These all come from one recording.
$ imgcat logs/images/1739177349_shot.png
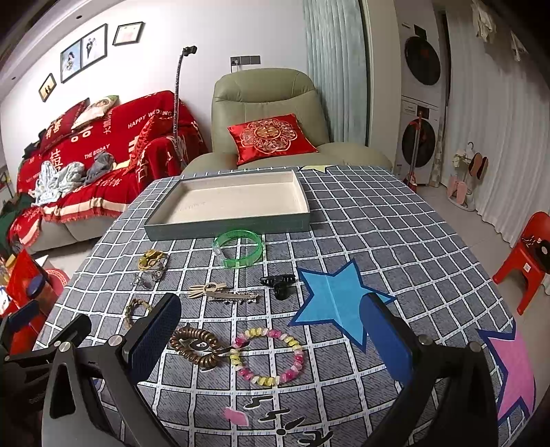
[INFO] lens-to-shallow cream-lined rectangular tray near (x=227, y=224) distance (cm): 33
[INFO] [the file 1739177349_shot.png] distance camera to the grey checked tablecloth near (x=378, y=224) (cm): 35
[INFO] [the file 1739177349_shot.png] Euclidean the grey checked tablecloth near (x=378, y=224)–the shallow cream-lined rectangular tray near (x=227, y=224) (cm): 27
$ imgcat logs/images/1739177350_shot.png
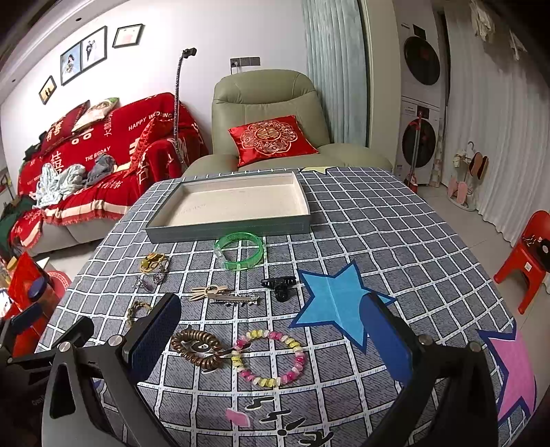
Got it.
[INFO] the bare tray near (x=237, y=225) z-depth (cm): 33
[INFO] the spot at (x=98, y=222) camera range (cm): 101
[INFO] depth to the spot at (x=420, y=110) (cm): 128
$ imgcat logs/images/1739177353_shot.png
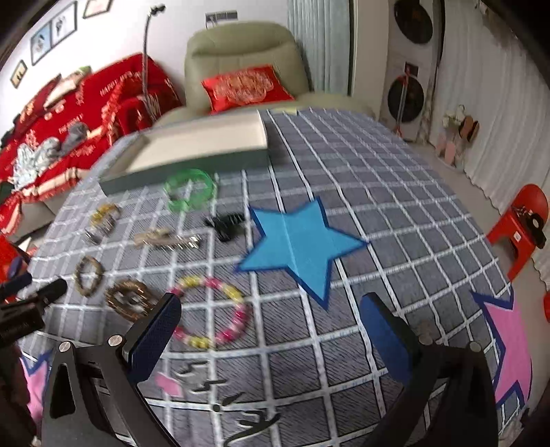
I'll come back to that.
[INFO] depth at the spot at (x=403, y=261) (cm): 18
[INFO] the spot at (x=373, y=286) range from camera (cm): 17
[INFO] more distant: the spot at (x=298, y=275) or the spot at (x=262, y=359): spot at (x=298, y=275)
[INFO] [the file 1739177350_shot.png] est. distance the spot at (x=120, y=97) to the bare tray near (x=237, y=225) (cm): 207
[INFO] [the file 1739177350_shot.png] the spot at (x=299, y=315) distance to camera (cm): 23
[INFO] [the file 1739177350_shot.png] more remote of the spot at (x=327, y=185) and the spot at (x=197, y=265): spot at (x=327, y=185)
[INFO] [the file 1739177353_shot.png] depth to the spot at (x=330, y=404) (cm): 11
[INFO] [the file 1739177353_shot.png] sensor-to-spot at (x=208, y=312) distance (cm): 16
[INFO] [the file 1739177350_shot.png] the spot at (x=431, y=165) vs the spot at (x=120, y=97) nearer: spot at (x=120, y=97)
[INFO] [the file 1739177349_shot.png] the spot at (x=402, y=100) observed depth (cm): 124
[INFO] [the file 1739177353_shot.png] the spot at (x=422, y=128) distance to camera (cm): 159
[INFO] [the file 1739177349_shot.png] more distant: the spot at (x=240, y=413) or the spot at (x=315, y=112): spot at (x=315, y=112)
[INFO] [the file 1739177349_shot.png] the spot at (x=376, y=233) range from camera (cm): 33
